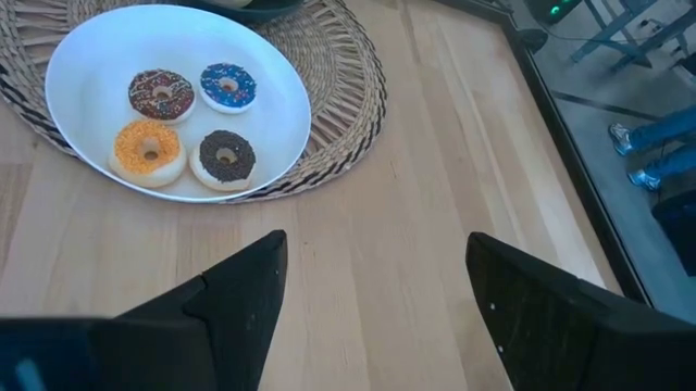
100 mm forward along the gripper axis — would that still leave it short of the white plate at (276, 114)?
Yes.
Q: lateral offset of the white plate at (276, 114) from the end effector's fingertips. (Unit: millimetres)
Left 78 mm.
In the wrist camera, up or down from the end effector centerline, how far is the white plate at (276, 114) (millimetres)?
Up 9 mm.
